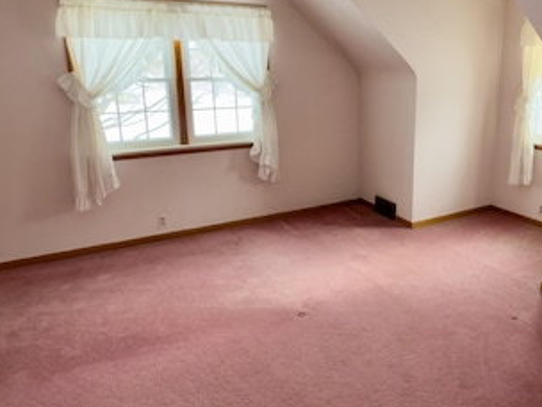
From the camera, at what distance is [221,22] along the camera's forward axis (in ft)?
13.7

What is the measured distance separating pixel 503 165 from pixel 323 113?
1.93m

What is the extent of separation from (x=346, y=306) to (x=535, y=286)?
1381 mm

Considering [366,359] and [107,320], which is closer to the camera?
[366,359]

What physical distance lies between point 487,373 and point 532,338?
48 cm

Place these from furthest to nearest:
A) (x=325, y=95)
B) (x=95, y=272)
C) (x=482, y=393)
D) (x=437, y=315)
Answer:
(x=325, y=95)
(x=95, y=272)
(x=437, y=315)
(x=482, y=393)

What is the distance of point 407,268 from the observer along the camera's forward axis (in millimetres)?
3636

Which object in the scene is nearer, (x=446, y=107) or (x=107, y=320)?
(x=107, y=320)

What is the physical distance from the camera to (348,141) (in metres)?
5.03

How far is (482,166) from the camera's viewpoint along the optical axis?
4.60 meters

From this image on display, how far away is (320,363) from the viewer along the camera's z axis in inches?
103

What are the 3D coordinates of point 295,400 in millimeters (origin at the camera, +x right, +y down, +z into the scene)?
(139, 931, 2368)

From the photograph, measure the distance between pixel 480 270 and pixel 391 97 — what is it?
6.13ft

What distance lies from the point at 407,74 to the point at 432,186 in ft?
3.63

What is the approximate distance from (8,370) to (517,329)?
2804mm

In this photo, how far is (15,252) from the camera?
163 inches

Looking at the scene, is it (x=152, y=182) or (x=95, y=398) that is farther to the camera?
(x=152, y=182)

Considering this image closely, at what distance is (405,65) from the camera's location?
402 cm

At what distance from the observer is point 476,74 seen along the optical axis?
4.25 meters

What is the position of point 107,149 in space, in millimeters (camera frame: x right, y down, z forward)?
(-1227, -444, 4060)

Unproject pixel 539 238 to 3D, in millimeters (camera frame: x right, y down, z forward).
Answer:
(2451, 326, 4010)

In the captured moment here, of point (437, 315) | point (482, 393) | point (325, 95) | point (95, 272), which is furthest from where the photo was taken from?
point (325, 95)

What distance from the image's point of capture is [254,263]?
3958mm
